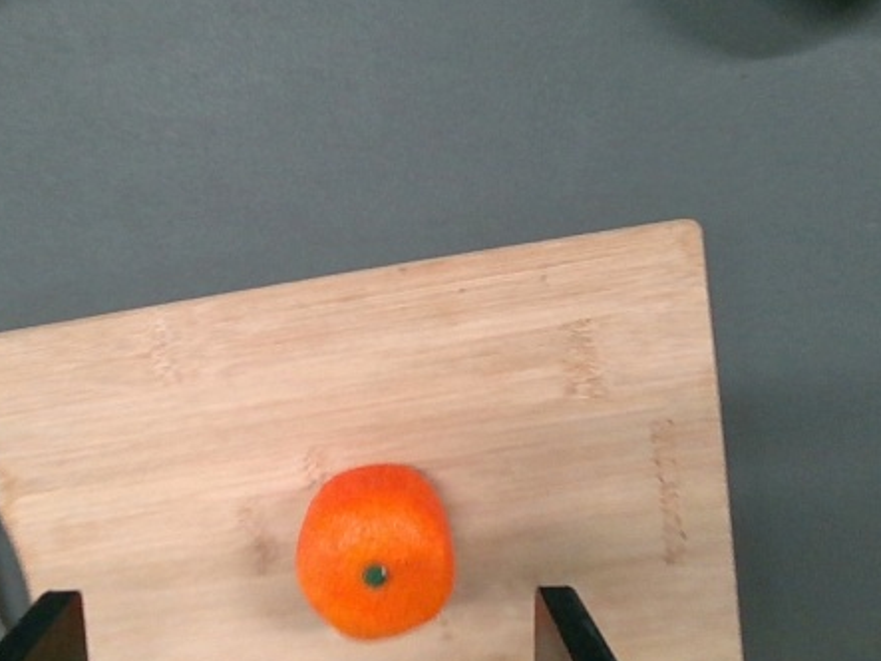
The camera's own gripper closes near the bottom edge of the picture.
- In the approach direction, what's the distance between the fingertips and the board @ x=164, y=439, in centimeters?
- 18.5cm.
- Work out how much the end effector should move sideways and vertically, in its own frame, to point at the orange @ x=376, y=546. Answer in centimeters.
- Right 1.6cm and down 2.5cm.
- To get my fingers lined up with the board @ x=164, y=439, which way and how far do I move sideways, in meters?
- Left 0.079m.
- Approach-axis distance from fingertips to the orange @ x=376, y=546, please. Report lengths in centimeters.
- 12.8cm.
